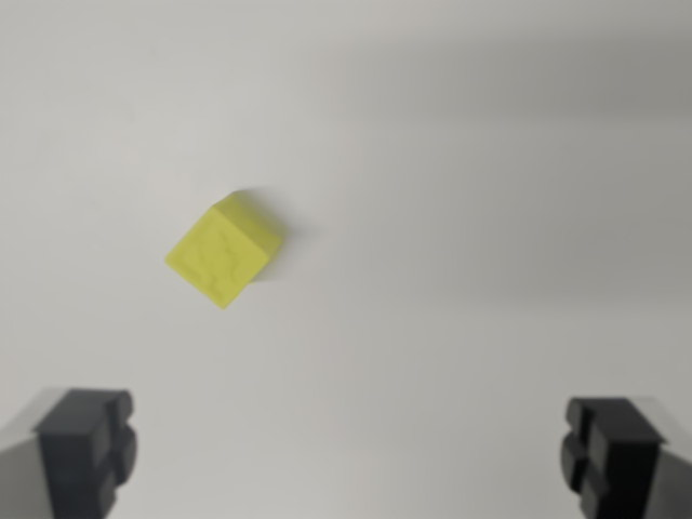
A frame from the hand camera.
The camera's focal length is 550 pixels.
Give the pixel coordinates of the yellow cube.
x=226, y=248
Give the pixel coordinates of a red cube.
No red cube visible
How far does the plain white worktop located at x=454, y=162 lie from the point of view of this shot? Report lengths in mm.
407
